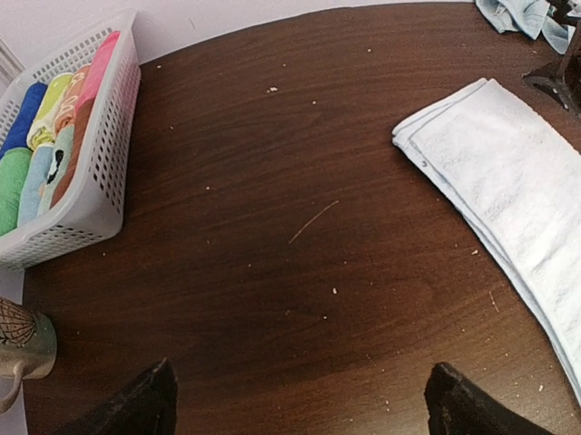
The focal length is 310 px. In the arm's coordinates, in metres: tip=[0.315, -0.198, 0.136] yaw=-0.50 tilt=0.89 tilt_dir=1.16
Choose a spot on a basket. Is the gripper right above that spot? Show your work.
Basket: at (85, 217)
Where the gripper would land: (320, 375)
Offset right in the picture ≈ -0.184 m
Offset up in the picture ≈ 0.103 m
Picture right, in the arm's axes = (cos(yaw), sin(yaw)) = (cos(-0.50), sin(-0.50)) = (0.878, -0.479)
Picture up, in the arm's axes = (-sin(yaw), cos(yaw)) = (0.479, 0.878)
Move = offset right × picture right + offset up × picture up = -0.184 × (0.878, -0.479) + 0.103 × (0.479, 0.878) = (-0.112, 0.179) m
Target = tip + move = (0.315, -0.198) + (-0.112, 0.179) = (0.203, -0.019) m
Length of the move = √((-0.112)² + 0.179²) = 0.211 m
Lined up (within 0.02 m)? 0.211 ≥ 0.02, so no
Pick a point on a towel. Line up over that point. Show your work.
Towel: at (499, 162)
Where the gripper would land: (320, 375)
Offset right in the picture ≈ 0.173 m
Offset up in the picture ≈ 0.167 m
Picture right, in the arm's axes = (cos(yaw), sin(yaw)) = (cos(-0.50), sin(-0.50)) = (0.878, -0.479)
Picture up, in the arm's axes = (-sin(yaw), cos(yaw)) = (0.479, 0.878)
Move = offset right × picture right + offset up × picture up = 0.173 × (0.878, -0.479) + 0.167 × (0.479, 0.878) = (0.232, 0.064) m
Target = tip + move = (0.315, -0.198) + (0.232, 0.064) = (0.547, -0.134) m
Length of the move = √(0.232² + 0.064²) = 0.241 m
Lined up already (within 0.02 m)? 0.241 ≥ 0.02, so no
